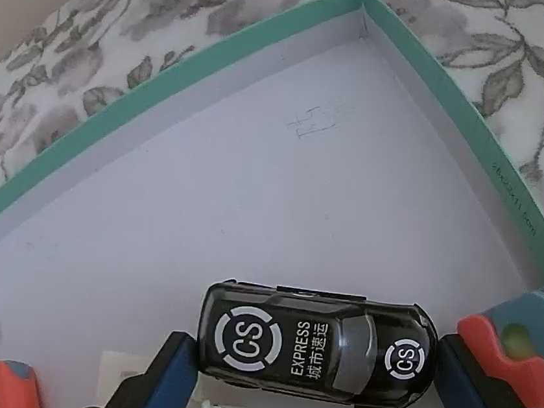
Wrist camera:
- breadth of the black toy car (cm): 3.0
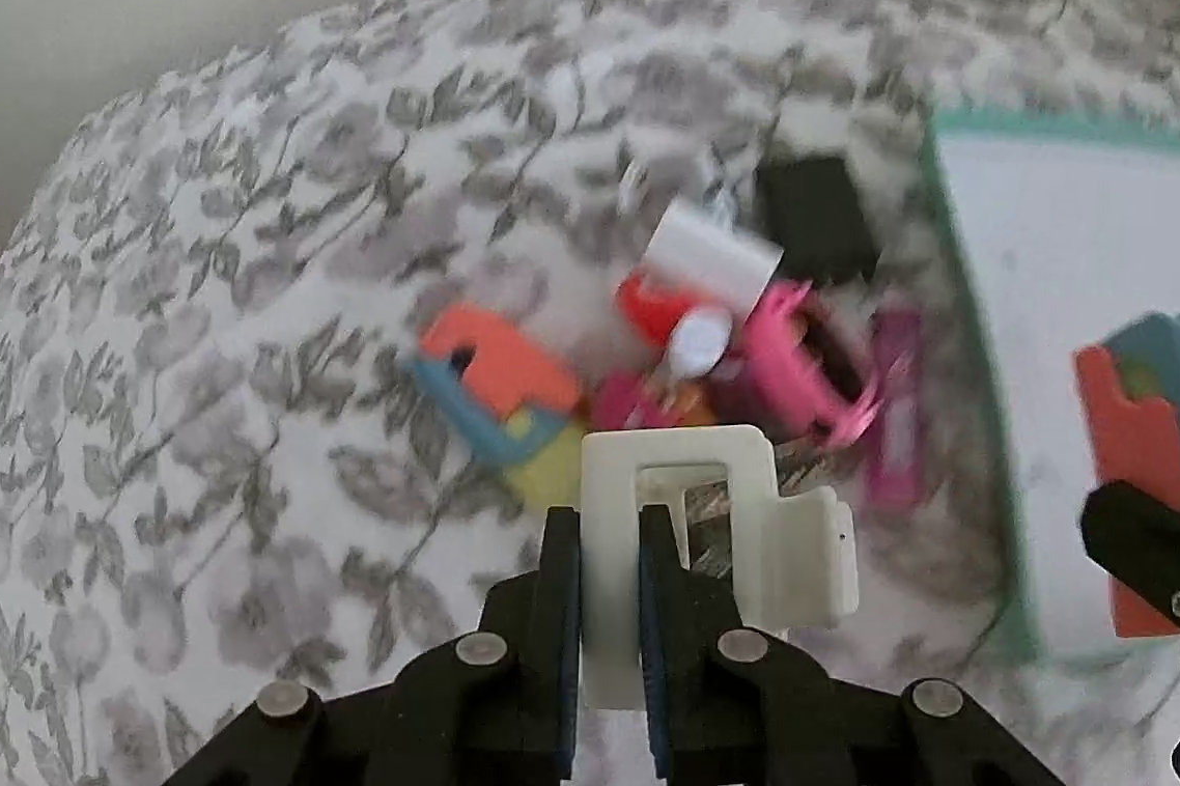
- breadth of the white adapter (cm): 2.7
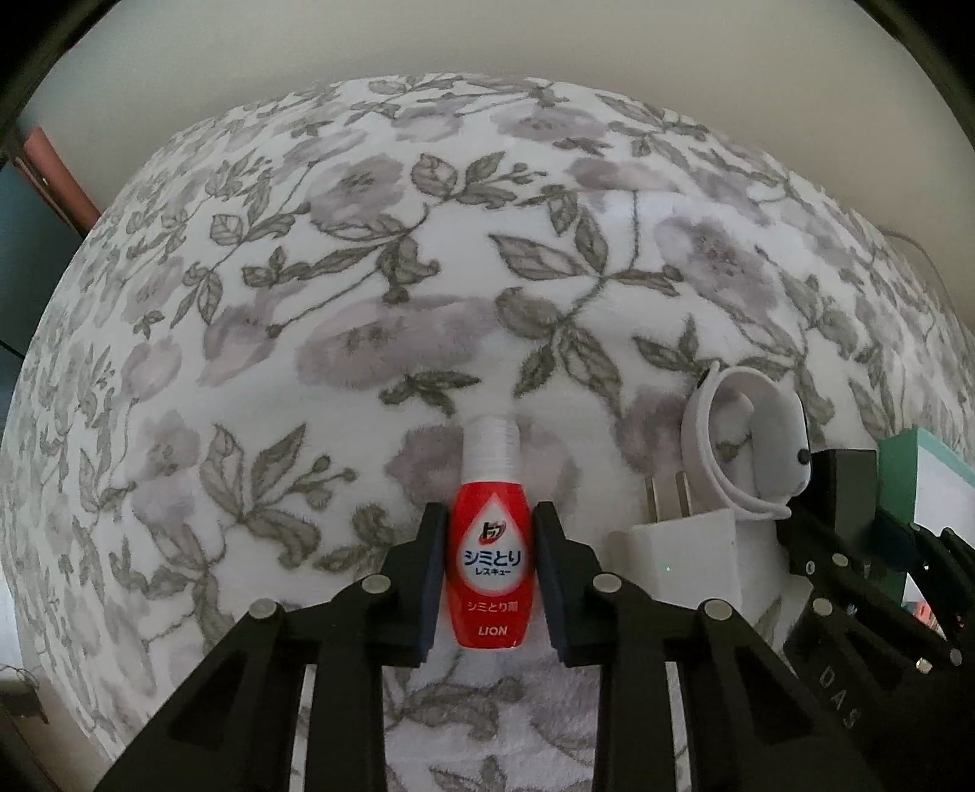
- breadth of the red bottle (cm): 2.4
